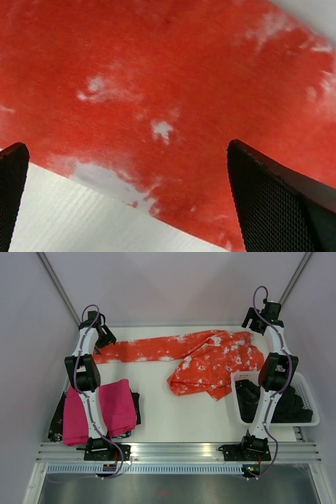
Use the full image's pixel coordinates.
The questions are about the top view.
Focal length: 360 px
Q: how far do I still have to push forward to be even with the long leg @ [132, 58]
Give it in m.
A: 0.059 m
